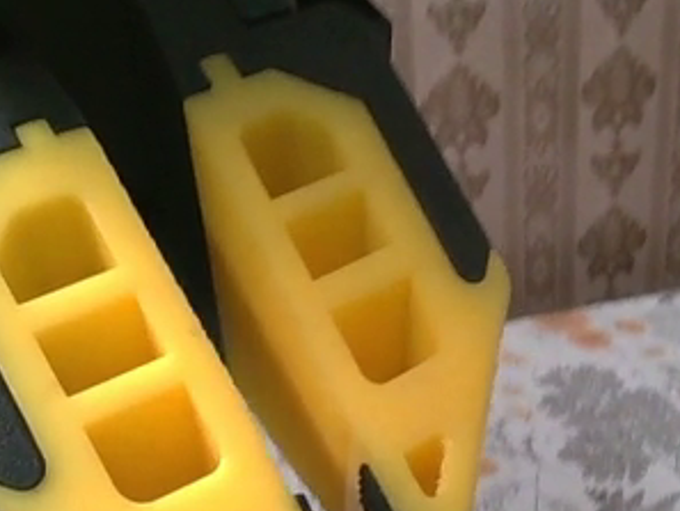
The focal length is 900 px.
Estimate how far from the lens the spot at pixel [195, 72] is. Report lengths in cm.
About 10.8 centimeters
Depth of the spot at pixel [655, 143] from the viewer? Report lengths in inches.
About 30.7 inches
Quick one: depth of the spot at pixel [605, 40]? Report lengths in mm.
About 738 millimeters
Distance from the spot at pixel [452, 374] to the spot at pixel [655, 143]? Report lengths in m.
About 0.740 meters
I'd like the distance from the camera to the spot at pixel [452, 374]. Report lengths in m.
About 0.098 meters
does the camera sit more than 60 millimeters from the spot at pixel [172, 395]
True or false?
True
